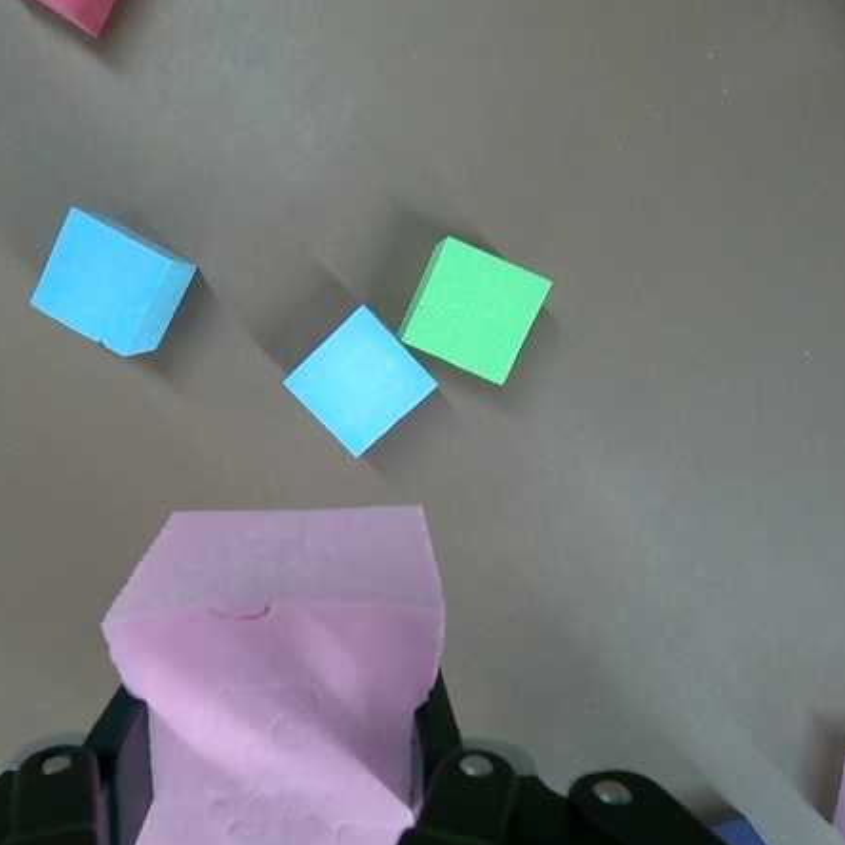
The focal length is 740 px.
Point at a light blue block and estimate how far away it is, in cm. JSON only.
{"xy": [360, 381], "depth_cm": 40.4}
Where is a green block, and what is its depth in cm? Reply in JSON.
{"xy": [474, 305], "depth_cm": 38.9}
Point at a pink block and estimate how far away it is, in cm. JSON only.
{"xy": [276, 638], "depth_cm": 13.0}
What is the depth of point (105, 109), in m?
0.438
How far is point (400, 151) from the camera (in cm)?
43.3
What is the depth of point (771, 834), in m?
0.513
